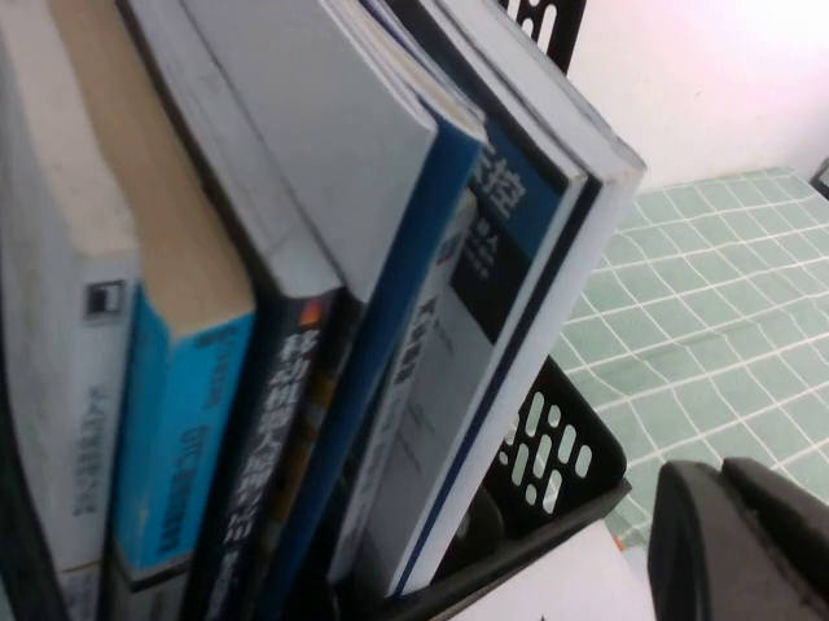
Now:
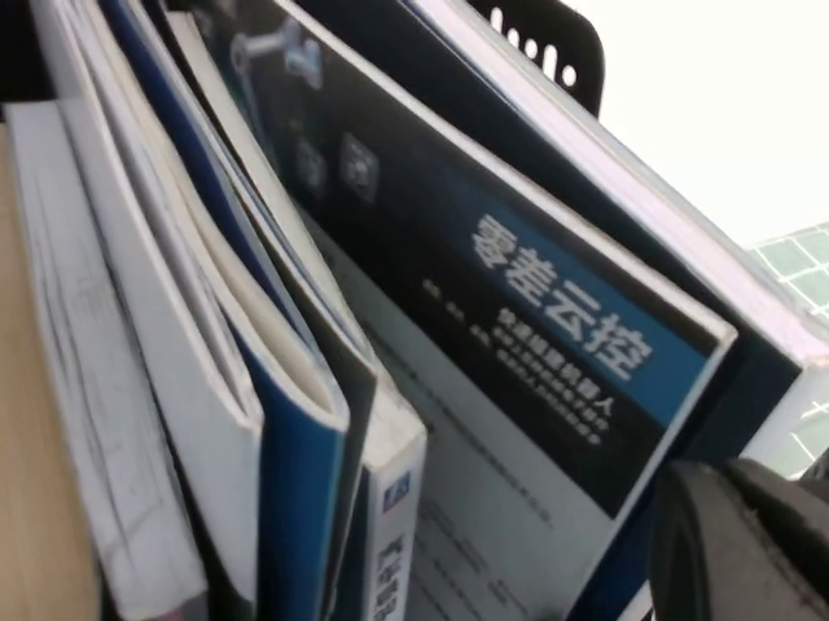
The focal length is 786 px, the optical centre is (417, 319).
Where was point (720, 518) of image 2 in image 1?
on the gripper
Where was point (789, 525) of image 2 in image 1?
on the gripper
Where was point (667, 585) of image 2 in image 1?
on the gripper
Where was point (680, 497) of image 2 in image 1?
on the gripper
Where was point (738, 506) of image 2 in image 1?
on the gripper
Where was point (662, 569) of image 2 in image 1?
on the gripper
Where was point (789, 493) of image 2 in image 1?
on the gripper
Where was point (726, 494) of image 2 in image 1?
on the gripper
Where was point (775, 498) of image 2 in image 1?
on the gripper
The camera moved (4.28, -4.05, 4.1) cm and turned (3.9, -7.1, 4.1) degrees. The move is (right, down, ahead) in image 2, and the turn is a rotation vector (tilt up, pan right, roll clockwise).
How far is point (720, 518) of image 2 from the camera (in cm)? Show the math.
In image 1: it moves with the camera, so can't triangulate
Depth by eye ≈ 9.4 cm
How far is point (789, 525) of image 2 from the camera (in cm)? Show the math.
In image 1: it moves with the camera, so can't triangulate
Depth by eye ≈ 9.4 cm
